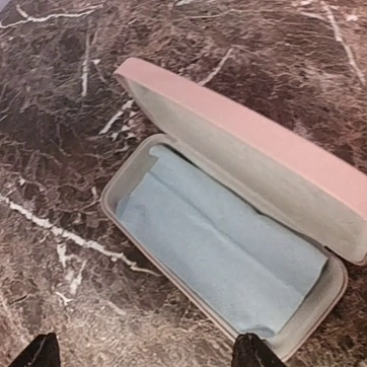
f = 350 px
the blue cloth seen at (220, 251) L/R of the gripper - Right
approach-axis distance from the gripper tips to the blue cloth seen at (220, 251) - 100 mm
